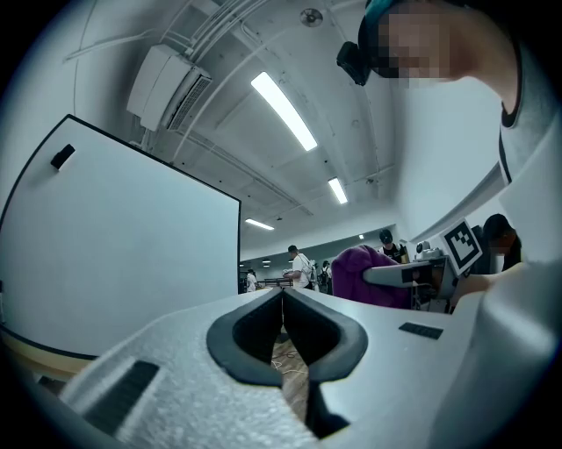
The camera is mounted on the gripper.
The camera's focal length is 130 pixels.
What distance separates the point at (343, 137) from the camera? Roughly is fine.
It's 209 centimeters away.
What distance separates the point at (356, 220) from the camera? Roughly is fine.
It's 410 centimeters away.
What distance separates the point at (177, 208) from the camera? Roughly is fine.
It's 56 centimeters away.
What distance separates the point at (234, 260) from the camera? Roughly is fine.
It's 76 centimeters away.
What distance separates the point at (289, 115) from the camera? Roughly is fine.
It's 130 centimeters away.
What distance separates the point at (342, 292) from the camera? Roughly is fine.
It's 19 centimeters away.
